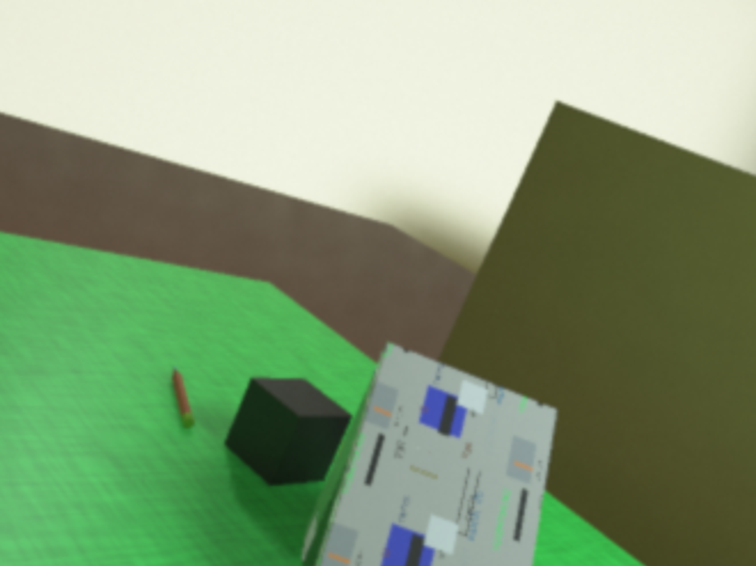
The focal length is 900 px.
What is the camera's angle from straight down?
79°
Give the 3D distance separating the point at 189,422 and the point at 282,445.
71 mm
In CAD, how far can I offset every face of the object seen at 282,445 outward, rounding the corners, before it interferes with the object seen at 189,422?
22 mm
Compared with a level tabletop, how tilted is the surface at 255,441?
90°
